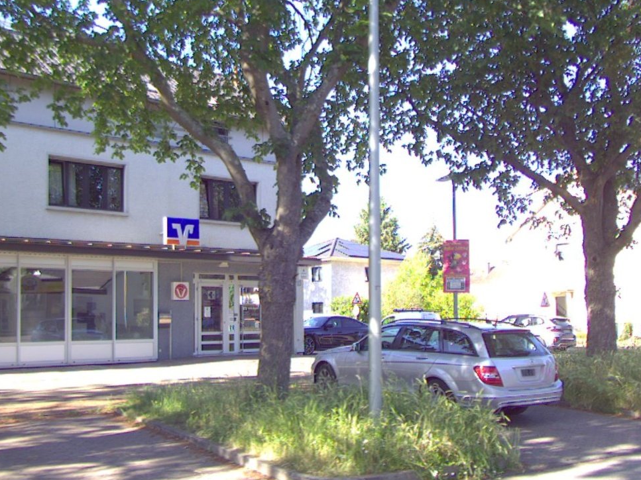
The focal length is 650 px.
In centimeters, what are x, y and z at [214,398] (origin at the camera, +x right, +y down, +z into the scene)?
(-137, 195, 819)

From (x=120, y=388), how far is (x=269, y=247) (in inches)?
190

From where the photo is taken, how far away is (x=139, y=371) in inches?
569

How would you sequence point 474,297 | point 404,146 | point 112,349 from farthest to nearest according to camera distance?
point 474,297
point 112,349
point 404,146

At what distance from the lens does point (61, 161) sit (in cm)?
1754

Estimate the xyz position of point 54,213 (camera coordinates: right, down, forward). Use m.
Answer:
(-7.08, -0.70, 16.80)

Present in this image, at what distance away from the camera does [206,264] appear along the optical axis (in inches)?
774

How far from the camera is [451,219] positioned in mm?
15872

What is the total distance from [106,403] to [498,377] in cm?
580

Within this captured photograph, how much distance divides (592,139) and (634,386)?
5.17 m

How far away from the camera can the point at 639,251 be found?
37.8 meters

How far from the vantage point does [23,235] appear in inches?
636

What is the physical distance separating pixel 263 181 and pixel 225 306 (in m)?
4.15

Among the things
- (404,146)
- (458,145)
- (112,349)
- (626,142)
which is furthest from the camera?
(112,349)

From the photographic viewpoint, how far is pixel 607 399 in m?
11.0

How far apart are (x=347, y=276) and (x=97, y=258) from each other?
36271mm

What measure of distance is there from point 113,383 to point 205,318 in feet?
38.3

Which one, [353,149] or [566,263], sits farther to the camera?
[566,263]

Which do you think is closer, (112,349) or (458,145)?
(458,145)

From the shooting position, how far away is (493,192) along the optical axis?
16.4 metres

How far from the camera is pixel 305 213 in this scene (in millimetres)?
9089

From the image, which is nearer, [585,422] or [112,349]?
[585,422]

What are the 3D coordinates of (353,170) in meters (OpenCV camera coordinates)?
(0.67, -1.42, 14.30)
